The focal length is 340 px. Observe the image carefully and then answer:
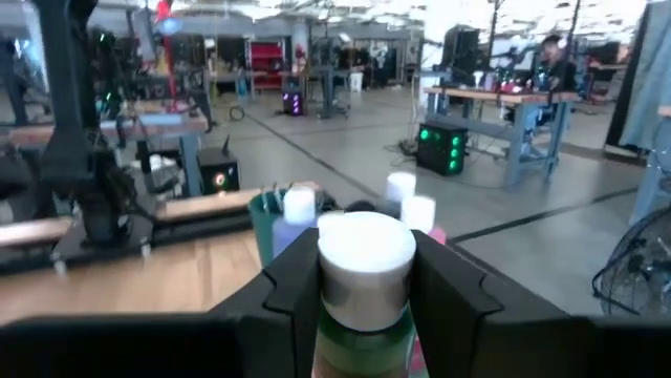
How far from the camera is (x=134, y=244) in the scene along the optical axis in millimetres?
501

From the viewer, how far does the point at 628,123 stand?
408.0cm

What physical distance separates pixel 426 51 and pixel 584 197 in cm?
261.6

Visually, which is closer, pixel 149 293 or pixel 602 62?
pixel 149 293

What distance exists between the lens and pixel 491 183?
126.93 inches

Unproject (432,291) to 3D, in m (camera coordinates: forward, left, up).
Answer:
(0.081, -0.023, -0.025)

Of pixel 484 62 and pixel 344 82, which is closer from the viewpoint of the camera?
pixel 484 62

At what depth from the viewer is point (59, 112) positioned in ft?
1.444

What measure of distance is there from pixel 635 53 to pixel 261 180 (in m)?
4.671

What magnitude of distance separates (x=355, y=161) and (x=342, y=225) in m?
3.824

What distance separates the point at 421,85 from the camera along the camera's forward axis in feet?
13.827

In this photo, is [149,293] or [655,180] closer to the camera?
[149,293]

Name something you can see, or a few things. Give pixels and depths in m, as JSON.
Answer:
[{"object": "white-capped green paint bottle", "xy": [366, 277], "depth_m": 0.085}]

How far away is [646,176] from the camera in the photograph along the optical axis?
7.683 feet

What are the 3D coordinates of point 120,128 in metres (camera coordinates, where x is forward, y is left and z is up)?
(1.473, 0.932, 0.253)

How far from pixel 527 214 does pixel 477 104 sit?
68.98 inches

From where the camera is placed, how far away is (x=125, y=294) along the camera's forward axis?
425 mm

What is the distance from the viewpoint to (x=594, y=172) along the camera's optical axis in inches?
138.06
